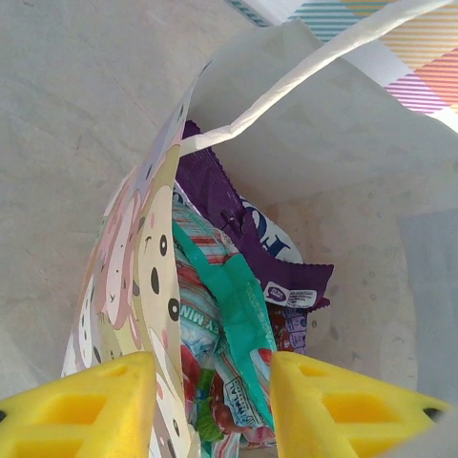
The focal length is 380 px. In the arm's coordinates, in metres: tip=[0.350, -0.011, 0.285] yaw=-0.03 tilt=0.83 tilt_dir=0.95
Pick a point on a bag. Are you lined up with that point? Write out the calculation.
Bag: pixel (368, 172)
Going straight down, the gripper lands at: (117, 345)
Gap right in the picture ≈ 0.135 m
Gap up in the picture ≈ 0.092 m
Picture right, in the arm's axes = (cos(yaw), sin(yaw)) = (cos(-0.03), sin(-0.03)) = (1.000, -0.030)
Picture up, in the arm's axes = (-sin(yaw), cos(yaw)) = (0.030, 1.000)
Move = gap right × picture right + gap up × picture up = 0.135 × (1.000, -0.030) + 0.092 × (0.030, 1.000) = (0.138, 0.088) m
New position = tip + move = (0.350, -0.011) + (0.138, 0.088) = (0.488, 0.077) m
Length of the move = √(0.138² + 0.088²) = 0.164 m
Lined up (within 0.02 m)? 0.164 ≥ 0.02, so no
